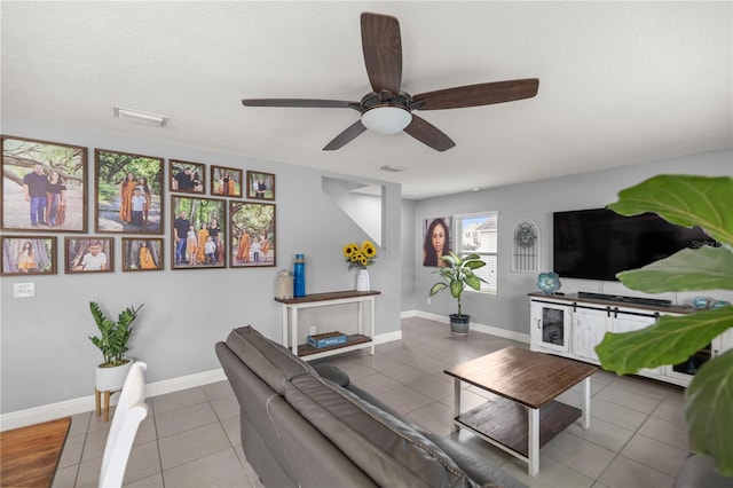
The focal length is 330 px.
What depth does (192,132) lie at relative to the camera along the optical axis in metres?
2.90

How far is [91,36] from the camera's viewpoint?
163cm

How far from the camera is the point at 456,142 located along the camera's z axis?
312cm

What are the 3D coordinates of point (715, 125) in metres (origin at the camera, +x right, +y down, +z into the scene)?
(2.82, -0.96, 2.68)

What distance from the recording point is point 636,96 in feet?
7.21

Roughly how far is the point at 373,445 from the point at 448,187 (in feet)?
15.9

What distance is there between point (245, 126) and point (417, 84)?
1.51 metres

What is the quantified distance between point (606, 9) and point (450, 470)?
1.92 meters

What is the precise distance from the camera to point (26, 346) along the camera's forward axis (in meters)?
2.66

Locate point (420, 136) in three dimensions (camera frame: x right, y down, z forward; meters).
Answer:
(0.37, -0.73, 2.25)

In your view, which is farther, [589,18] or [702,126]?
[702,126]

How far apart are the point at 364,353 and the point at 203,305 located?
82.0 inches

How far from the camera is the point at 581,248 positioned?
424cm

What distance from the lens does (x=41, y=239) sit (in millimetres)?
2689

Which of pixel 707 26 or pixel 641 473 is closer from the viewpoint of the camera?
pixel 707 26

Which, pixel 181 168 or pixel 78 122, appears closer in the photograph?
pixel 78 122

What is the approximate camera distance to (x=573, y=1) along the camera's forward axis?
4.64ft

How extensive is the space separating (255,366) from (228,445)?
4.17ft

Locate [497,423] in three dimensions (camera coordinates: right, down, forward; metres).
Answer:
(0.94, 1.29, 2.39)

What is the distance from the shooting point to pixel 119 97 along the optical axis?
224cm

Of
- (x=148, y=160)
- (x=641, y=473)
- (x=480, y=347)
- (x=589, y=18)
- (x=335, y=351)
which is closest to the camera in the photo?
(x=589, y=18)

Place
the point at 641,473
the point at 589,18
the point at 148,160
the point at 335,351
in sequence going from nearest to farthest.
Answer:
the point at 589,18 → the point at 641,473 → the point at 148,160 → the point at 335,351

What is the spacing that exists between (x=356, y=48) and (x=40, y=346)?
3.35 metres
